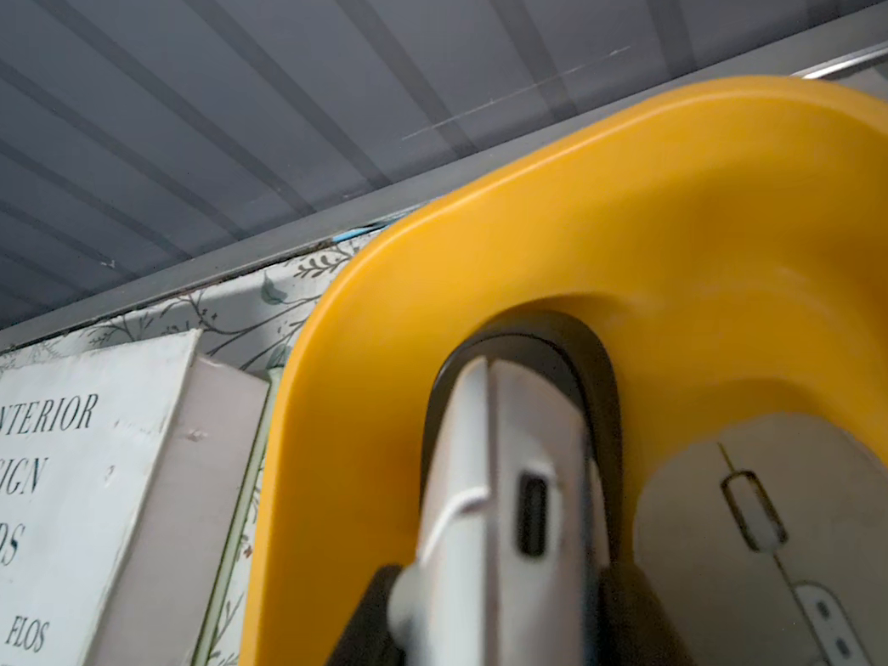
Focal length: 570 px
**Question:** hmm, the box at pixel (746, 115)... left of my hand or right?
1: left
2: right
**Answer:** 2

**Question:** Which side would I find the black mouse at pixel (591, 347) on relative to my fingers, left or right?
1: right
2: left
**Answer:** 1

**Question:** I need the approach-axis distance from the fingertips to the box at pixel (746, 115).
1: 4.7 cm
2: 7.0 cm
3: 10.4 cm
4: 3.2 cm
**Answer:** 2

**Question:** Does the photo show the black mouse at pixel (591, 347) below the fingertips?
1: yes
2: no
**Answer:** 2

